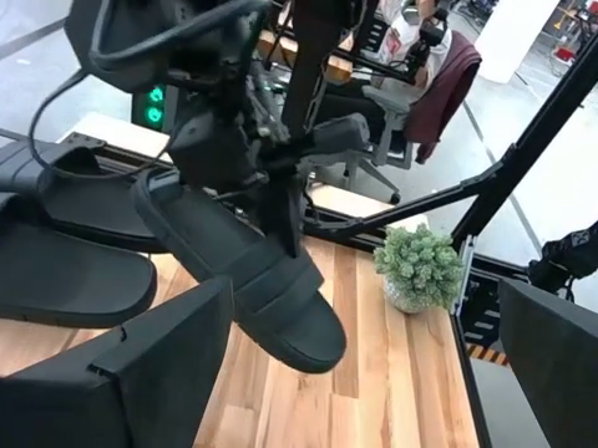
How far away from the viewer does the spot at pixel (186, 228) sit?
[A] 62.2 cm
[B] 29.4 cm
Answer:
[B]
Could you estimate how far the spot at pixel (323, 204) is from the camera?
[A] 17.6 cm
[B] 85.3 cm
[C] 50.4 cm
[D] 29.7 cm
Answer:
[B]
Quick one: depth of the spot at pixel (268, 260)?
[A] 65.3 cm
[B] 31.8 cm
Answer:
[B]
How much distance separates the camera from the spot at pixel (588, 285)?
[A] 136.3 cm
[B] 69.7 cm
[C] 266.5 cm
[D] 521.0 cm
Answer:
[C]
